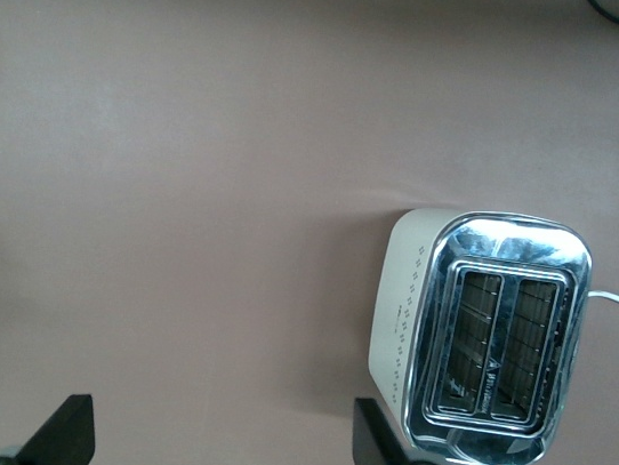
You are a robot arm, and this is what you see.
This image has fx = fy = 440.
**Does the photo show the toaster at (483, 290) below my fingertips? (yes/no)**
No.

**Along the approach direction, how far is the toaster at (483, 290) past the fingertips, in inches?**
Projected onto the approach axis, the distance from the fingertips to the toaster at (483, 290) comes to 10.4 inches.

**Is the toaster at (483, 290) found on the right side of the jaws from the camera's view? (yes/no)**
yes

